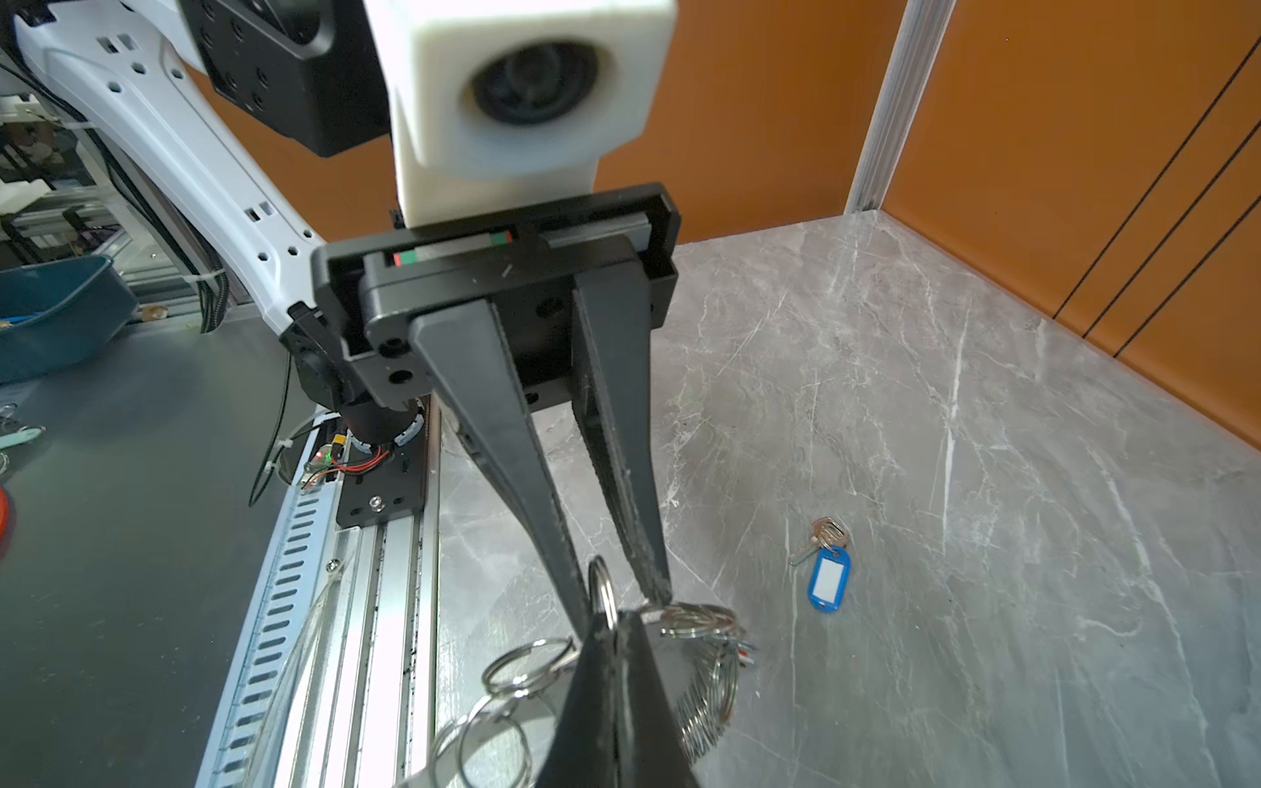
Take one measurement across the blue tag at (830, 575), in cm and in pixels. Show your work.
True span ≈ 4.5 cm
Edge pixels: (821, 610), (838, 548)
Span in pixels = √((838 − 821)² + (610 − 548)²) = 64 px
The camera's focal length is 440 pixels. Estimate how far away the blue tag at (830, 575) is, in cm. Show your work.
Distance from the camera = focal length × true span / span in pixels = 440 × 4.5 / 64 = 30.9 cm
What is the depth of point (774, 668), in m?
0.29
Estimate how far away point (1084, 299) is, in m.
0.53
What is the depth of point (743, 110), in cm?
65.3
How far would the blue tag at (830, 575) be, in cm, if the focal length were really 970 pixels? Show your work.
Distance from the camera = focal length × true span / span in pixels = 970 × 4.5 / 64 = 68.2 cm
